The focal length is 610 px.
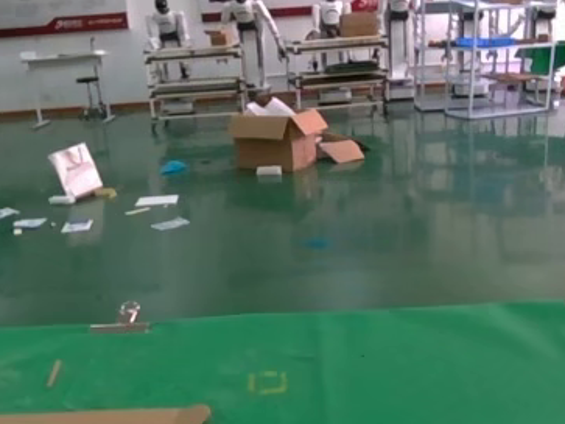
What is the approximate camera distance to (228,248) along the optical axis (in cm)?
326.7

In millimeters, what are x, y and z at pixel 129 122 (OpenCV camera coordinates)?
(-1691, -994, 6806)

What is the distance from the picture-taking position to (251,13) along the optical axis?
6658mm

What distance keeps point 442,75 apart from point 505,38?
90.5cm

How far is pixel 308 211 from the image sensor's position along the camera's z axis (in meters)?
3.773

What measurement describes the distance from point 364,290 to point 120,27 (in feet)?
17.413

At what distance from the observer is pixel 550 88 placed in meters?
6.163

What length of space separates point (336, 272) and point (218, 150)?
9.021 ft

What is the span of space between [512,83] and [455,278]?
465.1cm

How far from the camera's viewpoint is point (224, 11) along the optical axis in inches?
263.45

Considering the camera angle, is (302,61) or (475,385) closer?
(475,385)

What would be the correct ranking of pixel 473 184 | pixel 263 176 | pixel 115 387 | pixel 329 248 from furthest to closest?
pixel 263 176 > pixel 473 184 > pixel 329 248 > pixel 115 387

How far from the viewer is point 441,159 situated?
15.927ft

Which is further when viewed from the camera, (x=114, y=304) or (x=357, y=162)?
(x=357, y=162)

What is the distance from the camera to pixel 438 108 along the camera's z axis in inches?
261.81

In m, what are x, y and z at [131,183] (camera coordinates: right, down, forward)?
(-1.119, -0.214, 4.553)

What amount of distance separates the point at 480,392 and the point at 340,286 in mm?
2206

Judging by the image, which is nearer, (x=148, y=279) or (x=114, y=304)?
(x=114, y=304)

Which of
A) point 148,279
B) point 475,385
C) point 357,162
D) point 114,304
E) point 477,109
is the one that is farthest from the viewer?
point 477,109

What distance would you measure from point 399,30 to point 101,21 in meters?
3.309

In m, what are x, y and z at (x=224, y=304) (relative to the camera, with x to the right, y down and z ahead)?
(-0.249, 0.401, 2.653)

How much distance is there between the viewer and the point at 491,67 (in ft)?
22.019

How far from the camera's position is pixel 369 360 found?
0.654m
